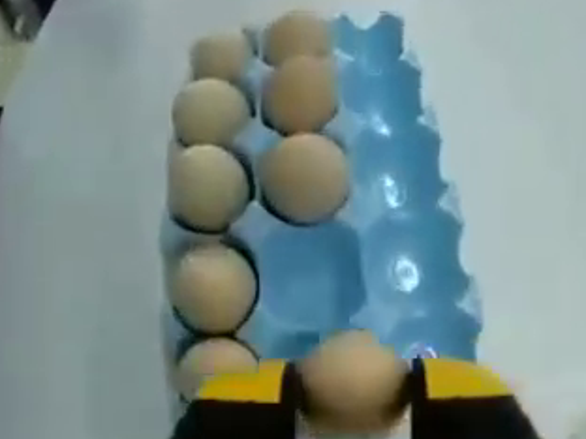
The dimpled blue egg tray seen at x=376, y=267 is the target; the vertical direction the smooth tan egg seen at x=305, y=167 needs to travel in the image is down.
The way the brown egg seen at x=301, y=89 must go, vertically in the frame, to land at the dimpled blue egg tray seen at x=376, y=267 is down.
